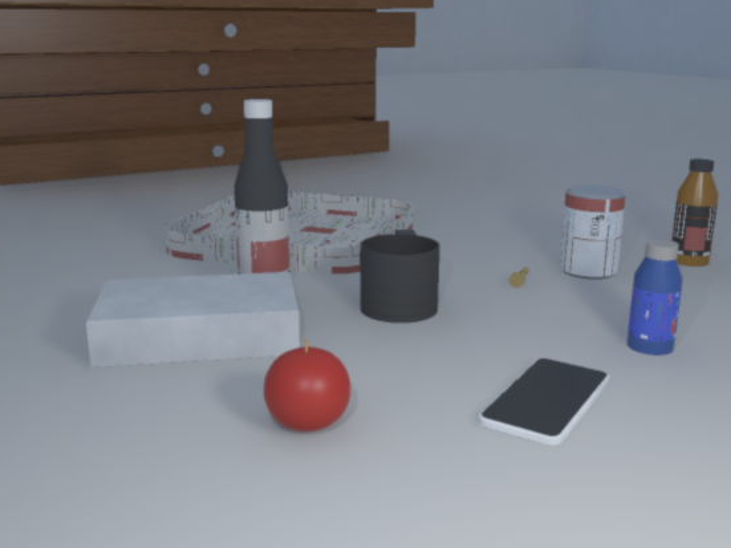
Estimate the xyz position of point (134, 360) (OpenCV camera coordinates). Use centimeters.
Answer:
(-22.0, 8.2, 76.0)

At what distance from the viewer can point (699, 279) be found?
1.019m

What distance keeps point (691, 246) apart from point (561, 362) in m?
0.418

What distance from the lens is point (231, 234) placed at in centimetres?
121.0

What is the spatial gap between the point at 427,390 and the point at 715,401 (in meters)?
0.250

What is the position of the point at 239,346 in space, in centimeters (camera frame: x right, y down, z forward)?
(-12.2, 7.1, 77.3)

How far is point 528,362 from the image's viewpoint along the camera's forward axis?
30.33 inches

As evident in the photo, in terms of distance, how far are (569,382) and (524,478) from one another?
0.156 metres

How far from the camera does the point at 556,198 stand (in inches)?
57.99

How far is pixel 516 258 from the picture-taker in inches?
43.54

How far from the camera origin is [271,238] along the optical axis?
883 millimetres

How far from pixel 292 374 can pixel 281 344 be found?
0.169 meters

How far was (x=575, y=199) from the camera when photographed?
39.27 inches

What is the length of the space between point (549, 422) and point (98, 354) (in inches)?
16.43

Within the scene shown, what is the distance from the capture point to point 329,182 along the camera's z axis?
5.271 feet

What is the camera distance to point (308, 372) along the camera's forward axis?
2.010ft

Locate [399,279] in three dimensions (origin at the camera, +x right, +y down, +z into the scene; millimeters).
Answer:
(37, 6, 854)
